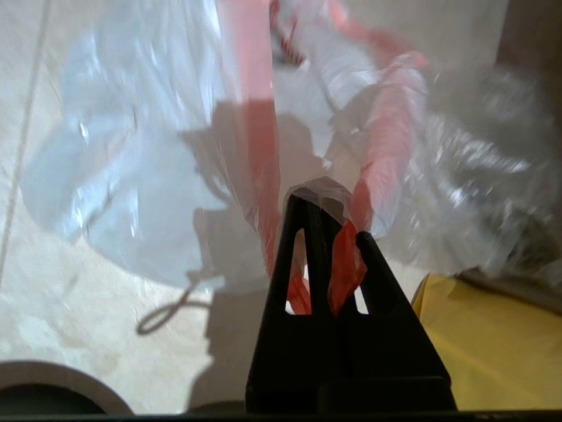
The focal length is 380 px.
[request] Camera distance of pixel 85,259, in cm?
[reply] 42.7
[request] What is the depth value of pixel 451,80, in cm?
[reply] 45.9
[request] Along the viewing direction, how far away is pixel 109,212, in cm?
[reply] 38.0
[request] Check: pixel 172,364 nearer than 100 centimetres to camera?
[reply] yes
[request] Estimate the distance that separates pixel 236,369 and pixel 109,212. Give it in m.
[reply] 0.231
